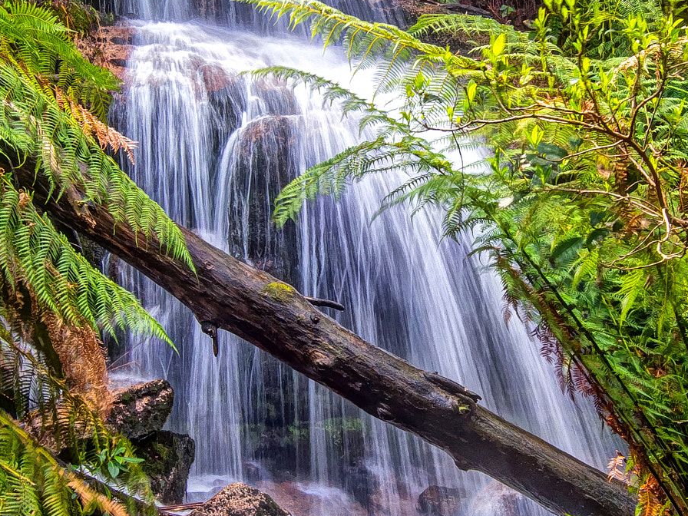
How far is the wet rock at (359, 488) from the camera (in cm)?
533.2
